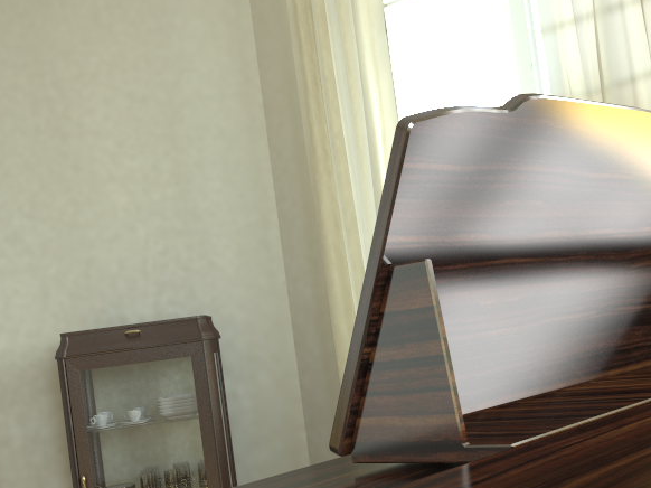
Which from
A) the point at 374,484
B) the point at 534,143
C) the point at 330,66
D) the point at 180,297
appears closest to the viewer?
the point at 374,484

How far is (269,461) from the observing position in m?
4.64

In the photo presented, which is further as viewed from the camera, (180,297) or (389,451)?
(180,297)

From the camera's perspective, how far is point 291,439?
4.65m

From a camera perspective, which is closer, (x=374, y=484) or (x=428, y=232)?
(x=374, y=484)

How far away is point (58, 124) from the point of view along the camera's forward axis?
4737 millimetres

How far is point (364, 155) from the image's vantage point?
4.11 meters

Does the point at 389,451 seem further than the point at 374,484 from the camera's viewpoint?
Yes

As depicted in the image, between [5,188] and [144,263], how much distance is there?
2.44 ft

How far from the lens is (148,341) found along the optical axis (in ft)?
13.5

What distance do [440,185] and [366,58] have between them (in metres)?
3.37

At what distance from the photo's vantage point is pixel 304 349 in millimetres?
4644

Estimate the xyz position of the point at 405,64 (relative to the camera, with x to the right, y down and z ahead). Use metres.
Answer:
(0.37, -0.82, 4.61)

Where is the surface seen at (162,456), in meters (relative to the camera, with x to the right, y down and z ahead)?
(-0.68, 0.88, 4.08)

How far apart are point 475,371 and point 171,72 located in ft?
13.5

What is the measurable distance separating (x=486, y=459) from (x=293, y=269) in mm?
4150

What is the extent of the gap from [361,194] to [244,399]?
1215 millimetres

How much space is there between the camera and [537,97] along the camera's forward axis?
822mm

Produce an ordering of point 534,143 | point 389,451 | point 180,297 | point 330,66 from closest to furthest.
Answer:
point 389,451
point 534,143
point 330,66
point 180,297

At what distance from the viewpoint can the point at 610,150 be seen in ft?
3.09

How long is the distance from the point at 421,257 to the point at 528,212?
0.48 ft

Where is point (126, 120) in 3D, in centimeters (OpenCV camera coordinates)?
(-94, -58, 475)

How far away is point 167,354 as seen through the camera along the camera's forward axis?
4.12 meters
